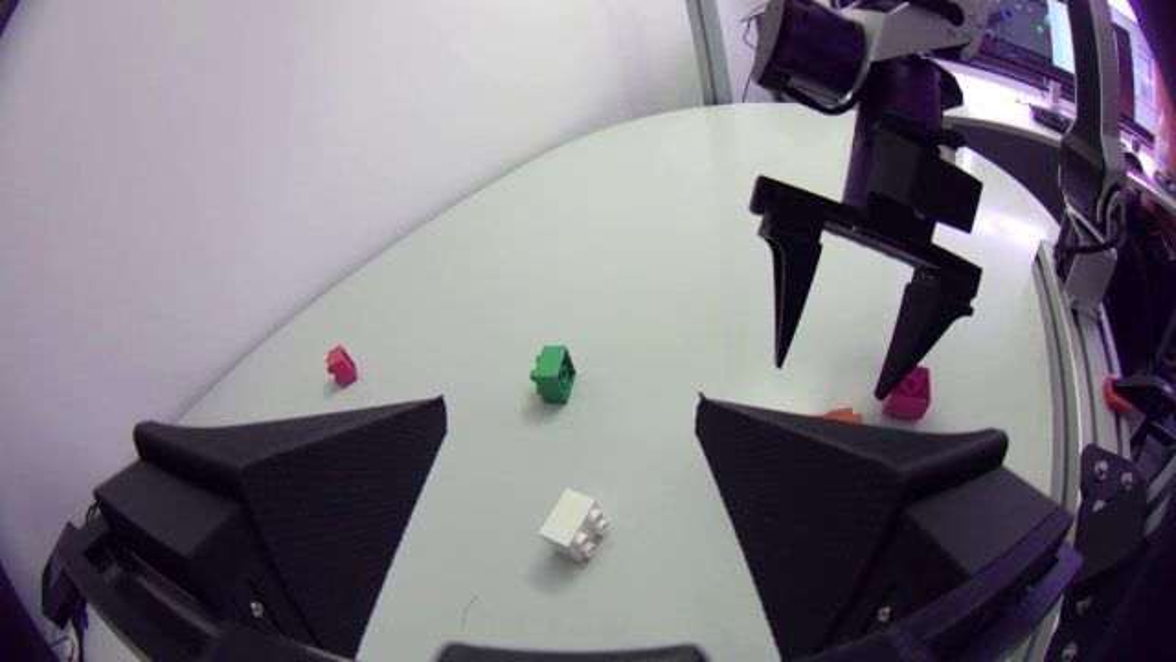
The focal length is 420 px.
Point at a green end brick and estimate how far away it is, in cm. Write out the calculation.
Position in the image: (554, 376)
Opposite edges: (552, 346), (552, 401)
Size in the image = 401 − 346 = 55 px
Actual size ≈ 4.1 cm
Depth = focal length × actual size / size in the image = 420 × 4.1 / 55 = 31.3 cm
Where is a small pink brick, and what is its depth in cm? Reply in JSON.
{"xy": [908, 403], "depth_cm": 19.5}
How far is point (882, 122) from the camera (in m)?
0.161
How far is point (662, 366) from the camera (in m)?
0.313
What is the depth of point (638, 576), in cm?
19.2
